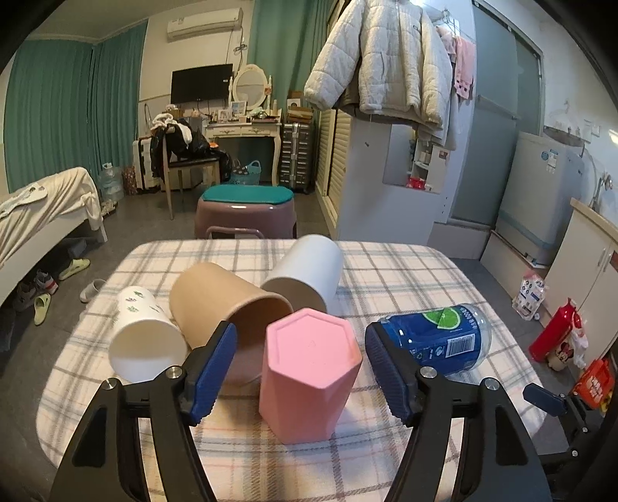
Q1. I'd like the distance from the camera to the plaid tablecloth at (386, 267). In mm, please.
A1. about 359 mm

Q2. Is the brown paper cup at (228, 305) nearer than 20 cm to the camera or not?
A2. yep

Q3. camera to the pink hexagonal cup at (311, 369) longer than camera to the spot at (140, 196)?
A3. nope

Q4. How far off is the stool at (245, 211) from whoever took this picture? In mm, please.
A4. about 677 mm

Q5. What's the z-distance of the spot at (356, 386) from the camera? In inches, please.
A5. about 7.6 in

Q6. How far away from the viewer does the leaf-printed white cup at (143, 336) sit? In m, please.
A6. about 0.154 m

